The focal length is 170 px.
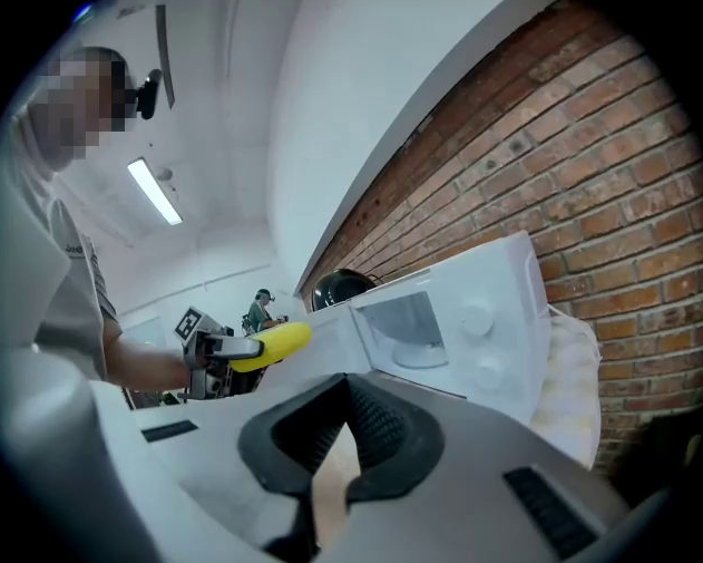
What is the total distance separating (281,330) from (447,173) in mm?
577

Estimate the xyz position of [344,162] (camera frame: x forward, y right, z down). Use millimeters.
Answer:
(586, -25, -470)

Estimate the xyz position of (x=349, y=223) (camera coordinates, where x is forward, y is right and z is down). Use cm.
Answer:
(92.9, -1.2, -33.0)

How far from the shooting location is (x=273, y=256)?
110.34 inches

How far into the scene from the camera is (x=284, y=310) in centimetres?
264.9

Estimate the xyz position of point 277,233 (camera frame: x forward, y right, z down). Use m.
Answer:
(2.249, -1.049, -0.692)

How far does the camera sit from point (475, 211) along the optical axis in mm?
383

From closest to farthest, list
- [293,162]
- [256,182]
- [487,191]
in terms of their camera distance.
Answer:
[487,191] → [293,162] → [256,182]

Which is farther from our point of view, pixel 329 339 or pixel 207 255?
pixel 207 255

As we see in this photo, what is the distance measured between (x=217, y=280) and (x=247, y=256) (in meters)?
0.646

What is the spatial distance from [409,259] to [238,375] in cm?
64.1

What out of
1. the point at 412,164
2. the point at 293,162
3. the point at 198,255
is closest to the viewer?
the point at 412,164

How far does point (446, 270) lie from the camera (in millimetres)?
196

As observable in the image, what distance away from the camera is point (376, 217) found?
29.02 inches

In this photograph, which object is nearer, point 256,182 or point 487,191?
point 487,191

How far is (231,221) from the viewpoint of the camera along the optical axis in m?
2.566

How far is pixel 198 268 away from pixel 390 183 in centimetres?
318.1

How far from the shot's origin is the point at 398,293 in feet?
1.017

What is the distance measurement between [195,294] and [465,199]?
336.7 centimetres

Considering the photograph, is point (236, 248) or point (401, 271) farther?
point (236, 248)

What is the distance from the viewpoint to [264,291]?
2.215 metres

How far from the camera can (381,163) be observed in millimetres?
528

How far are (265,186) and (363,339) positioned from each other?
2691 millimetres
